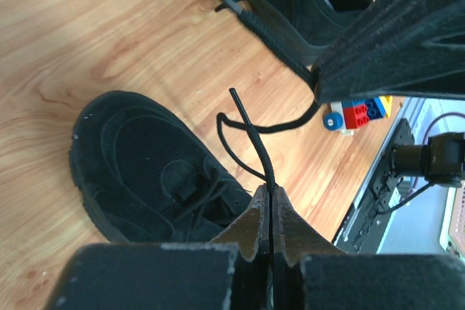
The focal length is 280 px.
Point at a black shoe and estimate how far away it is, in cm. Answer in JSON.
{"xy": [163, 194], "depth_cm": 19.8}
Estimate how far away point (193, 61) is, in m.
0.29
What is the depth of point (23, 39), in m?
0.20
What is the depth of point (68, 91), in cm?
21.7
